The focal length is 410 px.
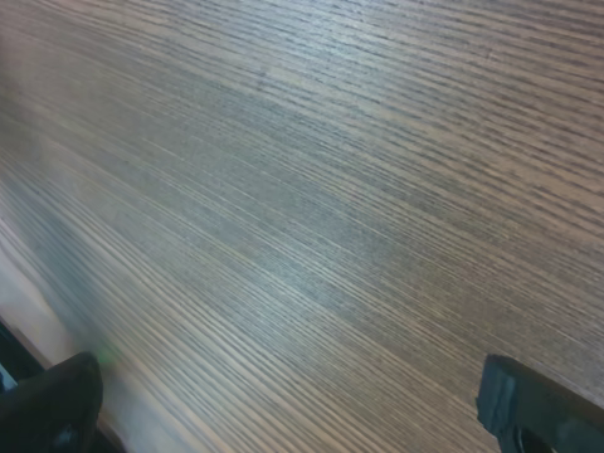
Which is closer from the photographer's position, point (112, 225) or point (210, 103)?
point (210, 103)

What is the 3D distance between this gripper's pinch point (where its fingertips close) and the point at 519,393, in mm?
47

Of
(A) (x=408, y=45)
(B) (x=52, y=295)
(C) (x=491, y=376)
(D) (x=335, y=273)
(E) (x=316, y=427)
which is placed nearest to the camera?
(C) (x=491, y=376)

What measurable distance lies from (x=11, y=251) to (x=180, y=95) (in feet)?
0.960

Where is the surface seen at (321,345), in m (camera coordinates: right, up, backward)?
(0.009, -0.058, -0.200)

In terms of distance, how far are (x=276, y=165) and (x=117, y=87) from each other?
0.118m

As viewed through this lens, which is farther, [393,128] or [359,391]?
[359,391]

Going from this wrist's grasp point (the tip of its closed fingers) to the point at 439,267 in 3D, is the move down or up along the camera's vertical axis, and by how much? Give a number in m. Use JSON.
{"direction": "up", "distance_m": 0.019}

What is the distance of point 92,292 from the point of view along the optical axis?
316mm

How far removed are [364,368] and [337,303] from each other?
0.033m

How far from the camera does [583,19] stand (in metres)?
0.114

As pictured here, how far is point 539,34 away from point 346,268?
108 mm

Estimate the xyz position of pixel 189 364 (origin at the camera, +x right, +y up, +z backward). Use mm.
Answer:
(-74, -91, -268)

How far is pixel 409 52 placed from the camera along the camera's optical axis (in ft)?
0.464

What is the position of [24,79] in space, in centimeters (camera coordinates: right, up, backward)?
(-19.9, 10.5, -28.7)

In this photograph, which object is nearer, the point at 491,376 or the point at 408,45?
the point at 491,376

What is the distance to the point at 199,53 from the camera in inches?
7.58

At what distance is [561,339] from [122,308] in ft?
0.890

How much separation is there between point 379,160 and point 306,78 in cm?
4.5

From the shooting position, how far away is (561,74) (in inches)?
4.73

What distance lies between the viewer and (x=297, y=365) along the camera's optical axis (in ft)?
0.698

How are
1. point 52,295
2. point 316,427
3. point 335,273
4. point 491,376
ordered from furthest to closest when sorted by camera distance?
1. point 52,295
2. point 316,427
3. point 335,273
4. point 491,376

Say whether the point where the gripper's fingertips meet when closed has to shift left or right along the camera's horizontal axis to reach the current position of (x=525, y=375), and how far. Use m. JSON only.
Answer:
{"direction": "right", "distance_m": 0.046}

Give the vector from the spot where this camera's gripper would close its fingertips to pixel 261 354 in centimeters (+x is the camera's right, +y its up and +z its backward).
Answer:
(-2.1, -3.6, -13.1)

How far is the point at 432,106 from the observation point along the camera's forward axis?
0.142m

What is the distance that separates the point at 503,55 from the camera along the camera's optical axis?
0.127 meters

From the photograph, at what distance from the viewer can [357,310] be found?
0.182 metres
